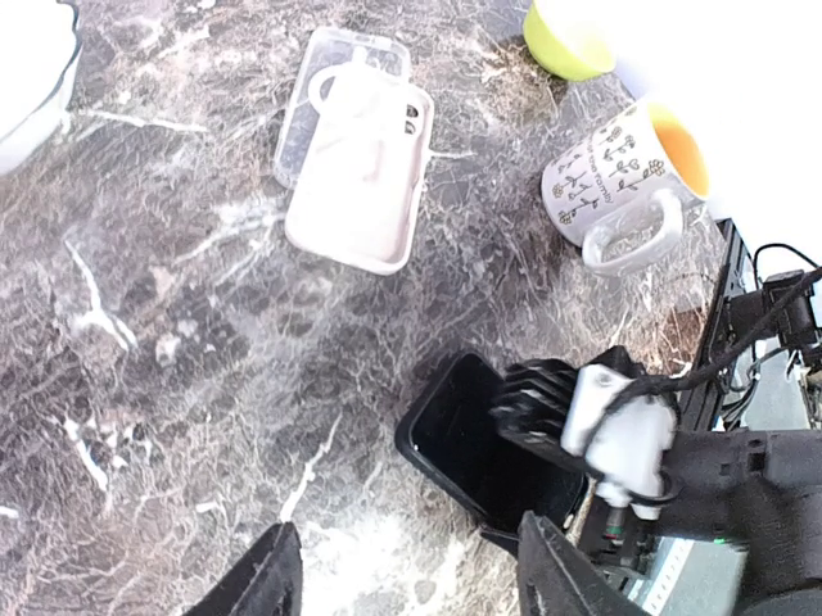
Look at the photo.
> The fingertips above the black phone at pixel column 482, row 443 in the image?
No
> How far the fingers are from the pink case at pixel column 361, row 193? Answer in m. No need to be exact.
Roughly 0.22 m
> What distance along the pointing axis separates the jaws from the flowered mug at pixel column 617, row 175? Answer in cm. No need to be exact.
Roughly 23 cm
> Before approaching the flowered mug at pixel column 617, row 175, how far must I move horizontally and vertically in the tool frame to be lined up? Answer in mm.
147 mm right, 62 mm up
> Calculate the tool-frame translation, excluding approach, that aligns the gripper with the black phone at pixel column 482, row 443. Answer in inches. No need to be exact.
2 in right, 3 in down
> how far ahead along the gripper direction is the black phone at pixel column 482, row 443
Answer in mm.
Roughly 134 mm
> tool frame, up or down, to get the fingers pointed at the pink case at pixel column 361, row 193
Up
